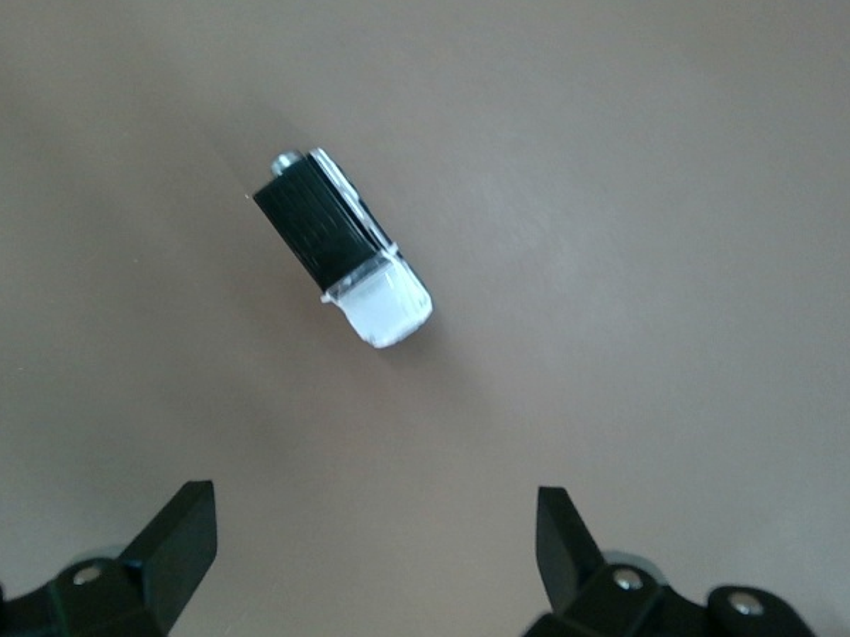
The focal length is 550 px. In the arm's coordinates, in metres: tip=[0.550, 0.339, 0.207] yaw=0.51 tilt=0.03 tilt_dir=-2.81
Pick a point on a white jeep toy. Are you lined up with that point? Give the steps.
White jeep toy: at (346, 247)
Going straight down, the gripper lands at: (408, 353)
Error right in the picture ~ -0.032 m
Error up in the picture ~ 0.073 m
Picture right, in the arm's axes = (cos(yaw), sin(yaw)) = (cos(0.51), sin(0.51)) = (0.873, 0.488)
Picture up, in the arm's axes = (-sin(yaw), cos(yaw)) = (-0.488, 0.873)
Move = error right * picture right + error up * picture up = -0.032 * (0.873, 0.488) + 0.073 * (-0.488, 0.873) = (-0.064, 0.048) m
Goal = tip + move = (0.550, 0.339) + (-0.064, 0.048) = (0.486, 0.387) m
Distance to move = sqrt((-0.064)**2 + 0.048**2) = 0.080 m
Lined up (within 0.02 m)? 0.080 >= 0.02, so no
